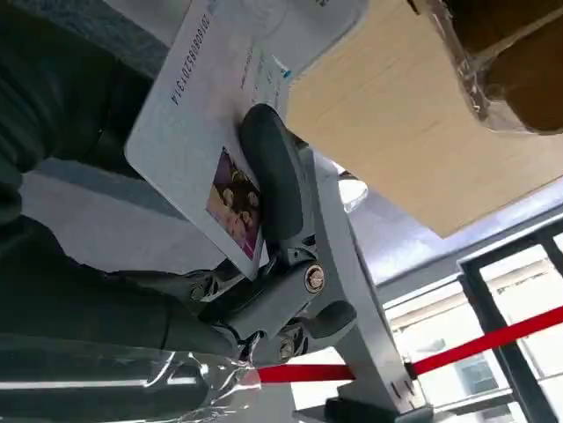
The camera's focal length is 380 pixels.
Range to the point at column 430, row 317 in meters? Tell me briefly.
Answer:
It's 3.42 m away.
What's the range from the camera to the point at column 419, row 100 in meters? Tell me briefly.
Answer:
0.31 m.
If I'm looking through this camera, how far away is the point at column 480, row 186 in meters? Tell me briefly.
Answer:
Estimated at 0.47 m.
